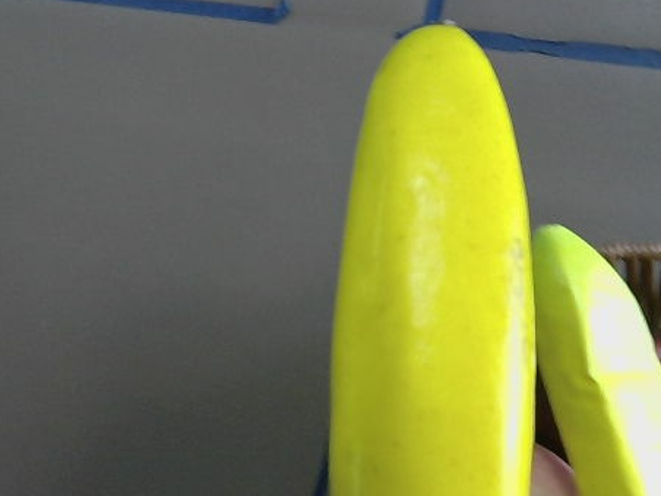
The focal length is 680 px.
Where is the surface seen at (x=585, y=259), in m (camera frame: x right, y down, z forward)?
(0.089, 0.004, 0.234)

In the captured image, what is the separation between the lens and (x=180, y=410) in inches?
14.80

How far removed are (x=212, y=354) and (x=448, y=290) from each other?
27.4 cm

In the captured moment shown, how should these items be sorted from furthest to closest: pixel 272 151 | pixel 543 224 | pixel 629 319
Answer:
pixel 272 151 > pixel 543 224 > pixel 629 319

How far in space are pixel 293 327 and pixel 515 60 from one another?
184 millimetres

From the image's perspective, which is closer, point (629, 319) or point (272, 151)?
point (629, 319)

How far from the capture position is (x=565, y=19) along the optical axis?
1.129ft

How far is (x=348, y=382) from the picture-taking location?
0.412ft

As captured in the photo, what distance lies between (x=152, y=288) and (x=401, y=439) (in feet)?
0.98

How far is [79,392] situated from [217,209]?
131 millimetres

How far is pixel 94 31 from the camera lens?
0.44 metres

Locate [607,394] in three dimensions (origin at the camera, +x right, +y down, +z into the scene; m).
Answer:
(0.088, 0.046, 0.215)

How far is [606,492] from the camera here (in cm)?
21.0

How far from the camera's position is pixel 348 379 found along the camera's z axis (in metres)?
0.13

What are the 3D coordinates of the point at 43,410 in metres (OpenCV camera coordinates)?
(-0.166, 0.094, 0.403)

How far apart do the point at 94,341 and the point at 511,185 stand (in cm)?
32.3

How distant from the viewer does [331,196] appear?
36.9cm

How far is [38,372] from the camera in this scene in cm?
40.8

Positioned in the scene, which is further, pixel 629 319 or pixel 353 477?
pixel 629 319

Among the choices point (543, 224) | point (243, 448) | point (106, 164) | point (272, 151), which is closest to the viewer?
point (543, 224)

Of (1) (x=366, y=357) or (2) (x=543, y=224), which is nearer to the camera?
(1) (x=366, y=357)

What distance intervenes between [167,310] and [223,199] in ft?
0.23

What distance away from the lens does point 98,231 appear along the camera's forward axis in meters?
0.41
